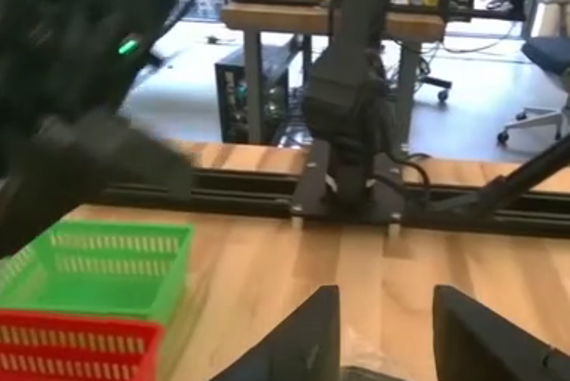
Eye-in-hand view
the green basket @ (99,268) horizontal offset from tool tip:
9.6 inches left
